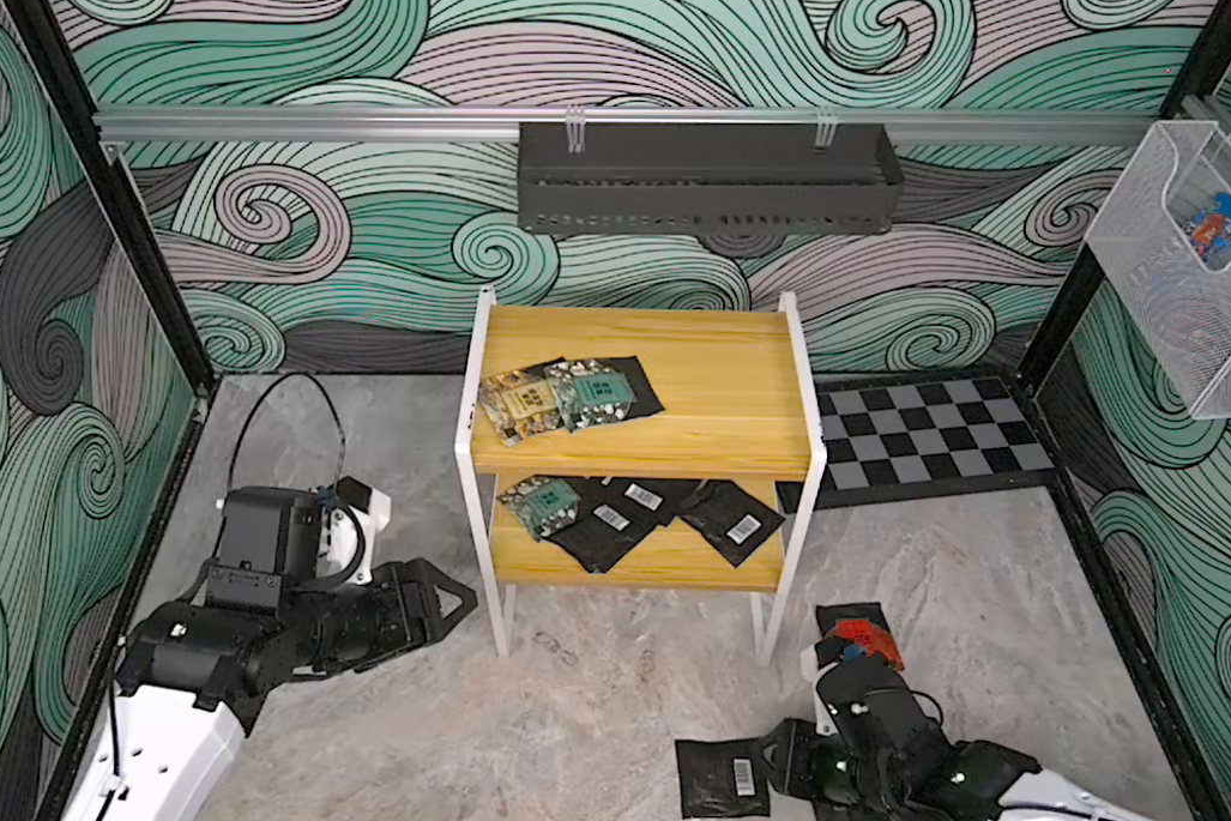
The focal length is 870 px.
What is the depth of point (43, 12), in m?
0.879
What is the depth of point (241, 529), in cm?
56.8
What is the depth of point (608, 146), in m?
0.973
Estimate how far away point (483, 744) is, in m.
0.899
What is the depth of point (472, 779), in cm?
87.7
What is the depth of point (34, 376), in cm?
90.7
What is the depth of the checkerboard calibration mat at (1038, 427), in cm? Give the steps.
Real span ≈ 16.3 cm
Edges: (1012, 374), (1063, 480)
Span in the image = √((1063 − 1012)² + (480 − 374)²) = 118 px
Depth = focal length × real span ÷ span in the image = 870 × 16.3 ÷ 118 = 120.2 cm
